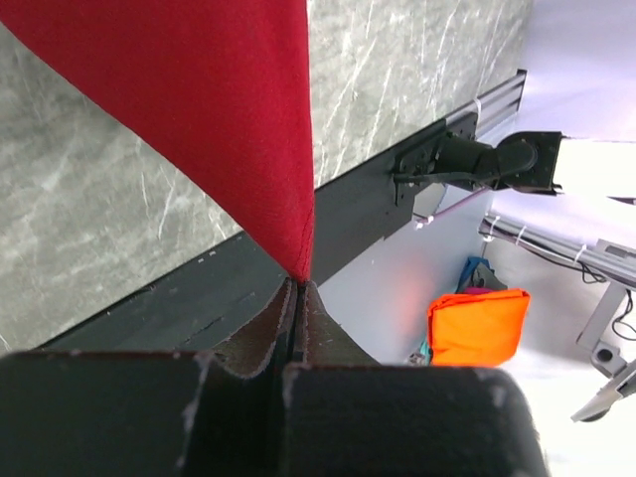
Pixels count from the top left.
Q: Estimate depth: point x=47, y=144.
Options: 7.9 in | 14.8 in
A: 7.9 in
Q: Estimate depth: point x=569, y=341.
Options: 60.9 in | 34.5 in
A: 34.5 in
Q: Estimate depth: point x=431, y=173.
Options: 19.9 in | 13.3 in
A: 19.9 in
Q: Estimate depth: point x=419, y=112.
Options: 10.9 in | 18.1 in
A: 18.1 in
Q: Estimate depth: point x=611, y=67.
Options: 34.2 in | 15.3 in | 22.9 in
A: 22.9 in
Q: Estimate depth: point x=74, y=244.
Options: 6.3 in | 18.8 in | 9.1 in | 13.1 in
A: 9.1 in
